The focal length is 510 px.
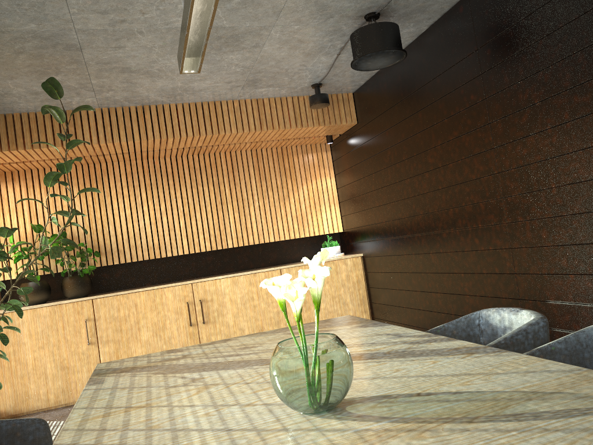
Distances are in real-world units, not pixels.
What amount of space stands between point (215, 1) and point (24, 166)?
495 centimetres

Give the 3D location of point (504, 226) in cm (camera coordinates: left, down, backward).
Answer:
(-181, 3, -447)

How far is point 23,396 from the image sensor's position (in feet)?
20.1

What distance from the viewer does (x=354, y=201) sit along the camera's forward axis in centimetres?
753

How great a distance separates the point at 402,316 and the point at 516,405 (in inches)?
200

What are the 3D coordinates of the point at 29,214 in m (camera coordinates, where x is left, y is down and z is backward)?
(3.57, -0.11, -6.87)

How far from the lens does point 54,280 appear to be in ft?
23.2

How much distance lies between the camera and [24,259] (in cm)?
652

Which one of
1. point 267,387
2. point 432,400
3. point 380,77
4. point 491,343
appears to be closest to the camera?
point 432,400

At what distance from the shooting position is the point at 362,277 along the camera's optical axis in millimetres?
7448

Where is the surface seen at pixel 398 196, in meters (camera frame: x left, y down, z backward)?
(-1.23, -0.32, -6.23)

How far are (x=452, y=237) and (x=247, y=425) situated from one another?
396 cm

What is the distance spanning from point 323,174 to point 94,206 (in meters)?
3.40

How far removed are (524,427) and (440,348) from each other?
1034mm

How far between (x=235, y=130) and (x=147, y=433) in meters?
5.16

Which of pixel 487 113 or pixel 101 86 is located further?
pixel 101 86

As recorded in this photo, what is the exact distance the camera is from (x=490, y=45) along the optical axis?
434 cm

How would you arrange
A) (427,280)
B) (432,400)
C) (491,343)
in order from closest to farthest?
(432,400)
(491,343)
(427,280)

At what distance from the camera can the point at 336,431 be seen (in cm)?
155

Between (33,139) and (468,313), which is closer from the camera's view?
(468,313)

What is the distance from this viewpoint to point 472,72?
4.61m

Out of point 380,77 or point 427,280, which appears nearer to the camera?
point 427,280

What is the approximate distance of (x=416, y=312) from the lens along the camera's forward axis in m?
6.17
